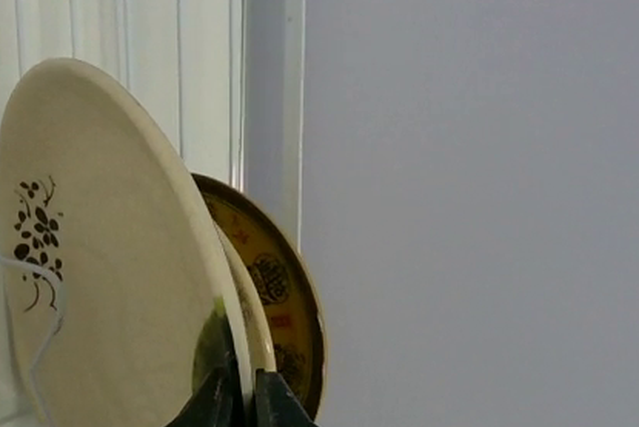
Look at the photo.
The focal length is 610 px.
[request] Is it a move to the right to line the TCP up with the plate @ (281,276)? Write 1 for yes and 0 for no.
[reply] 1
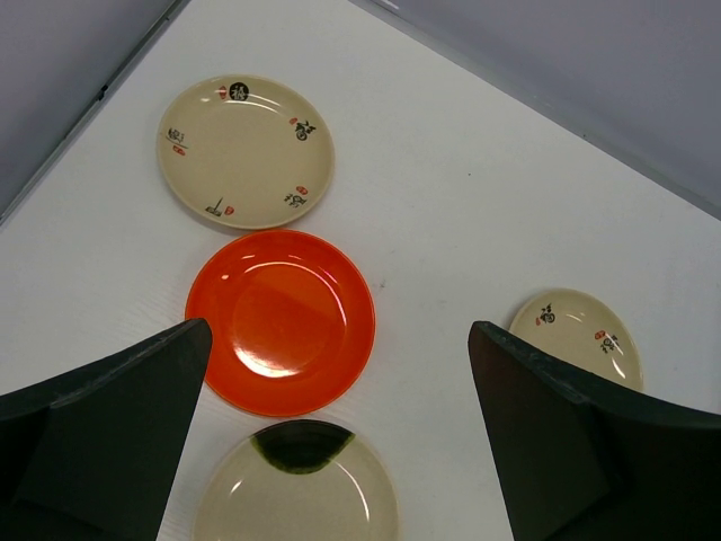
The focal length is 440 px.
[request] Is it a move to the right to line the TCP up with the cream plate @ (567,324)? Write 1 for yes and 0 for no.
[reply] 1
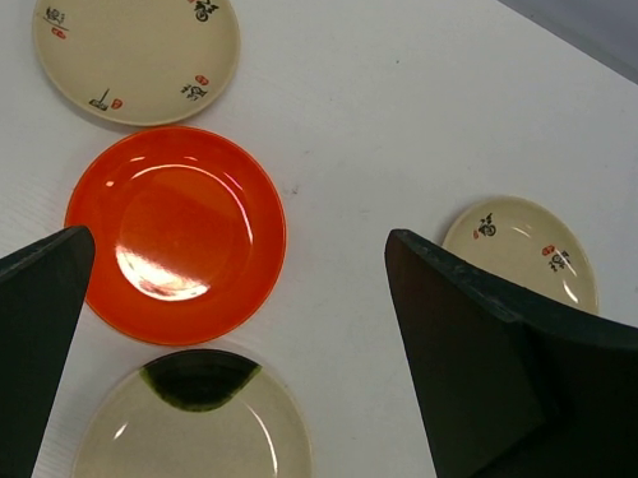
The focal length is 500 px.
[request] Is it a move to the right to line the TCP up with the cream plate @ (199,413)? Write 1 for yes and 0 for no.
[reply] 0
